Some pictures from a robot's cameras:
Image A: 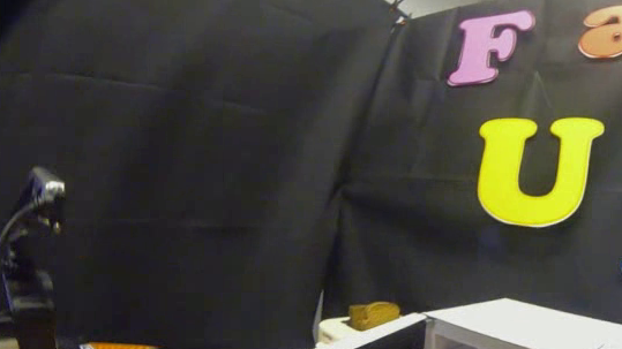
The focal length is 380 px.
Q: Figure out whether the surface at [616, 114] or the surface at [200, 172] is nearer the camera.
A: the surface at [616, 114]
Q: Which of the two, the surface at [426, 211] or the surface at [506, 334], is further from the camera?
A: the surface at [426, 211]
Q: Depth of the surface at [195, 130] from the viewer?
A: approximately 1197 millimeters
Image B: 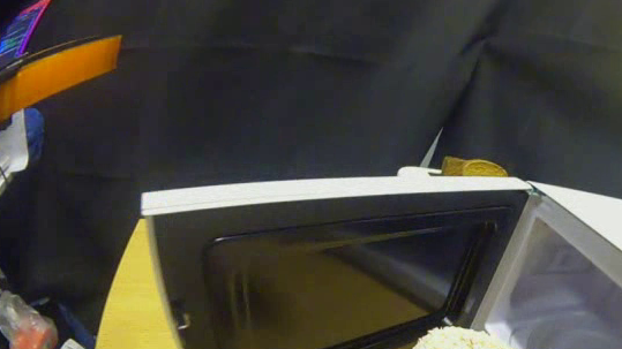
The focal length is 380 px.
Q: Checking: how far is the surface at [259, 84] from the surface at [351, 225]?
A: approximately 994 millimeters
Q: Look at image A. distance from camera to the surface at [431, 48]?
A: approximately 1246 millimeters
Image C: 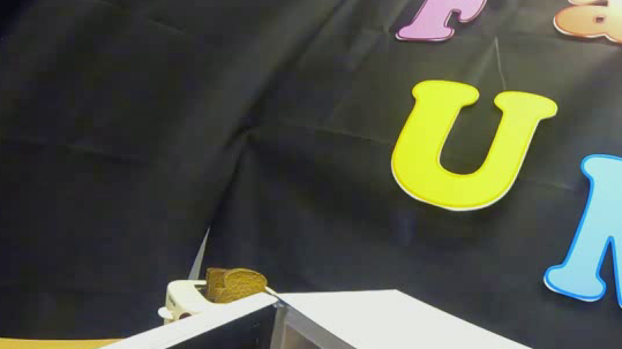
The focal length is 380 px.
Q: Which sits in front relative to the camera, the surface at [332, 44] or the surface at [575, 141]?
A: the surface at [575, 141]
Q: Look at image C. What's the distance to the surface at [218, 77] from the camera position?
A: approximately 1189 millimeters
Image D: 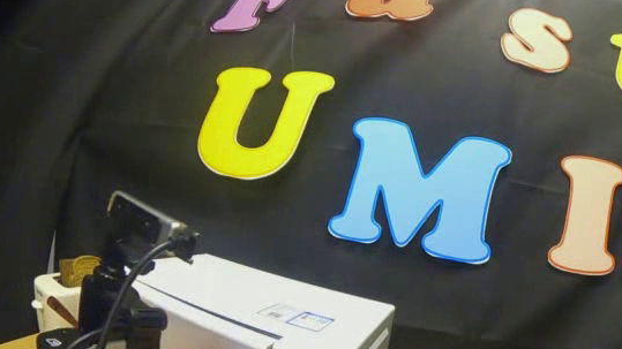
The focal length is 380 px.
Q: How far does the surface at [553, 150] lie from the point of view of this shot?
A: approximately 664 millimeters
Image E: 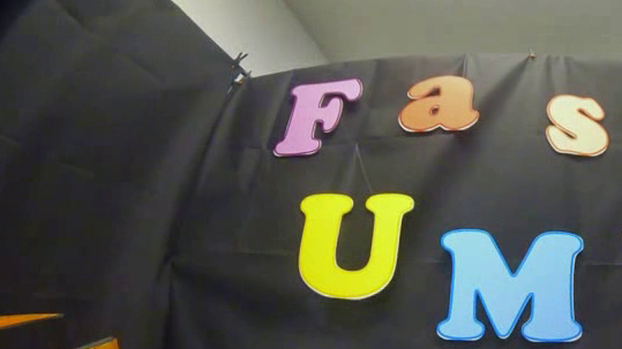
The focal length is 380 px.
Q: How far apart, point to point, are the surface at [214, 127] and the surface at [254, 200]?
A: approximately 519 millimeters
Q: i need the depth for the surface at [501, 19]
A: approximately 2031 millimeters
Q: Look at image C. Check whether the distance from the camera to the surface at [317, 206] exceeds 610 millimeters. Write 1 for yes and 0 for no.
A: 1
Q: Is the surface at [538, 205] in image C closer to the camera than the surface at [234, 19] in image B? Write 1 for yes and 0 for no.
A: 1
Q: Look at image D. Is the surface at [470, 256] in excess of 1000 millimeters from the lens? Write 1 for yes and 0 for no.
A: 0
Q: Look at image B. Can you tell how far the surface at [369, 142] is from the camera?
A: approximately 1176 millimeters
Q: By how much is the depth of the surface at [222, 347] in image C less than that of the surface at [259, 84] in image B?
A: 795 millimeters
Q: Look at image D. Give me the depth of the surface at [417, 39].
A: approximately 845 millimeters
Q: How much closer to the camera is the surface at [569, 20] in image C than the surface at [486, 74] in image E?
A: 376 millimeters
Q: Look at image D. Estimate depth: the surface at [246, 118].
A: approximately 927 millimeters
